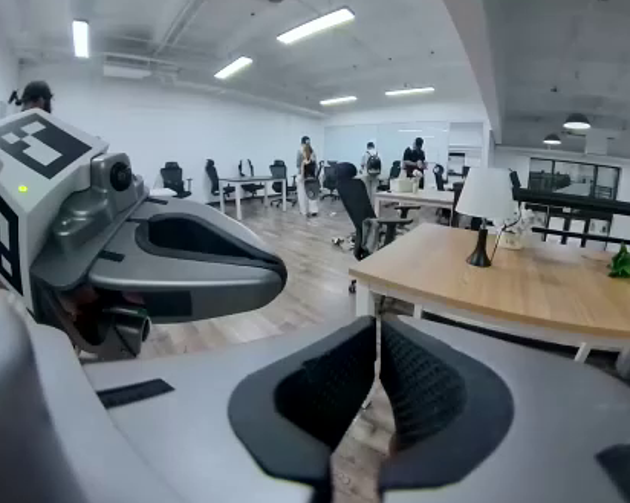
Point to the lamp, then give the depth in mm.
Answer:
(485,210), 623 mm

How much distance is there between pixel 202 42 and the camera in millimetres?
3694

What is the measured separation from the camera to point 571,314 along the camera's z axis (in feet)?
1.31

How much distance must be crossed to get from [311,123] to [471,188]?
7242 mm

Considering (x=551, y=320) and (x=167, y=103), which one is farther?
(x=167, y=103)

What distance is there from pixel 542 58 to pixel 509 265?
4992 millimetres

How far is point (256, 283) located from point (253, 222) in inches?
180.82

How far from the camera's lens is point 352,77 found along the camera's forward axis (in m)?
5.17

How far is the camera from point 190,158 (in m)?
5.39

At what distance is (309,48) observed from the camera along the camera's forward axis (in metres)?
3.93

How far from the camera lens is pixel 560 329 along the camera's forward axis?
395mm

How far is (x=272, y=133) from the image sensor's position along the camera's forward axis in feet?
21.22

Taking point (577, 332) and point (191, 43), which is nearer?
point (577, 332)

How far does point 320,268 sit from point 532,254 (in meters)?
2.13

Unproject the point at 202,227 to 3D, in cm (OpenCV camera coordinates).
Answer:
(-8.1, -1.5, 16.6)

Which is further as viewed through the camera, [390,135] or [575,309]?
[390,135]

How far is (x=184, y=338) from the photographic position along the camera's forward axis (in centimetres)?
172.1

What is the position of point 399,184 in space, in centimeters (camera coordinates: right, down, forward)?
(111.8, -88.6, 285.4)
